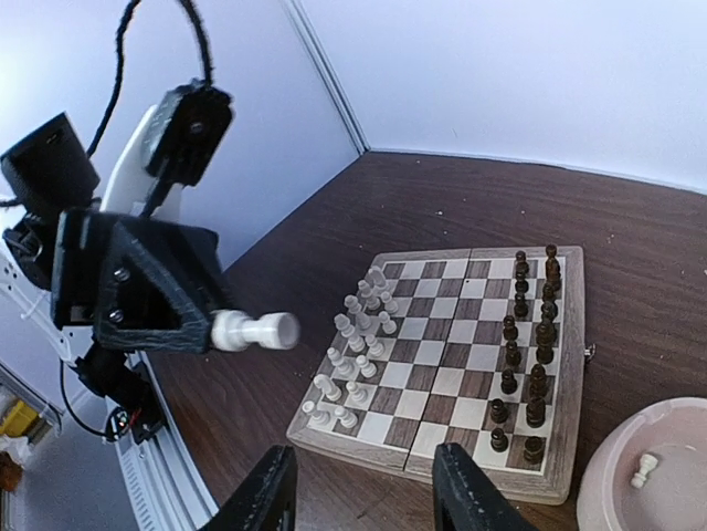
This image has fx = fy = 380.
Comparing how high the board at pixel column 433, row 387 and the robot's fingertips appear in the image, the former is higher.
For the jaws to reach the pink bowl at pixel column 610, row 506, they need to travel 17 cm to the right, 14 cm down and 4 cm forward.
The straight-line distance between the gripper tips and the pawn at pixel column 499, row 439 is 22 cm.
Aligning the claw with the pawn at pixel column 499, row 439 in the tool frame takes 11 cm to the right and 15 cm down.
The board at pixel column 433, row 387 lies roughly 27 cm from the fingertips.
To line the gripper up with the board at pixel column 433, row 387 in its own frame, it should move 7 cm to the right and 16 cm down.
